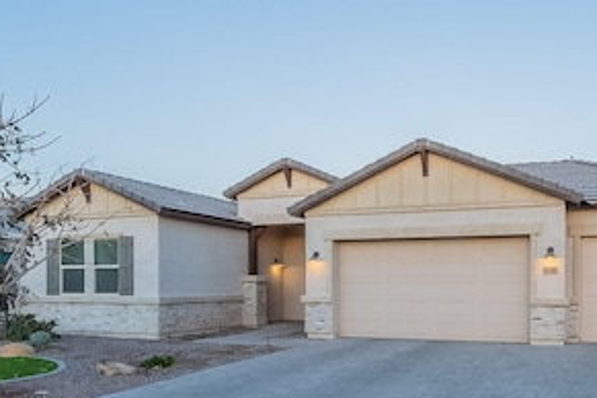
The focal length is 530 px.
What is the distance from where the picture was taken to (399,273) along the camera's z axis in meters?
15.0

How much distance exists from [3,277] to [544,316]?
11.6 meters

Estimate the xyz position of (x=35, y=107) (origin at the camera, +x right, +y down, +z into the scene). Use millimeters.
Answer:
(-3983, -1311, 9761)

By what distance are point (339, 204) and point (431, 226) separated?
2.92 m

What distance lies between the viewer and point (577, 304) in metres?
13.2

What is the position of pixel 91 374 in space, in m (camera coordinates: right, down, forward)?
(-3.92, 3.47, 10.87)

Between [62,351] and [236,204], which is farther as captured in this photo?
[236,204]

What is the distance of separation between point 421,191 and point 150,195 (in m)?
8.75

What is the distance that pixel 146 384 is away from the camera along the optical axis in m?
9.48

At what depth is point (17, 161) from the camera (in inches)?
385

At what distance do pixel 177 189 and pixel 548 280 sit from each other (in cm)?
1542

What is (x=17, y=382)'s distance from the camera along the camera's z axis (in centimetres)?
1015

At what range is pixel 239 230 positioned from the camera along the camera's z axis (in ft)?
67.2

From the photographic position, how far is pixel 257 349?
1359 centimetres

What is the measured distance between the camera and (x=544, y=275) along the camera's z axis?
12739 millimetres

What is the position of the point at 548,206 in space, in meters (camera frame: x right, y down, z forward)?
(6.56, 0.13, 13.12)

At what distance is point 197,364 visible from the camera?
1161 cm

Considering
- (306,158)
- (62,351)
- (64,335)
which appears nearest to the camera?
(62,351)

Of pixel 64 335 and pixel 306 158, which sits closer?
pixel 64 335

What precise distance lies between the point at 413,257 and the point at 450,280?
4.14 feet

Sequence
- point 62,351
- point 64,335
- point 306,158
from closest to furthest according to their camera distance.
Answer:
point 62,351
point 64,335
point 306,158

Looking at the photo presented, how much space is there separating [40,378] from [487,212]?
10796mm
